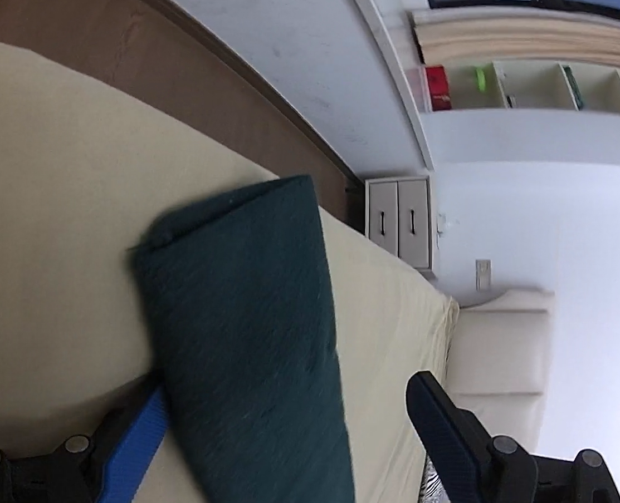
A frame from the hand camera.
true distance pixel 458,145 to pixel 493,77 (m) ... 0.66
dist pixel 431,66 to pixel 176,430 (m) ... 2.47
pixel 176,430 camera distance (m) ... 0.10
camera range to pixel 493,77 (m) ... 1.93
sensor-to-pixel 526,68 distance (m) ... 1.80
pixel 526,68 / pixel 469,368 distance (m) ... 2.03
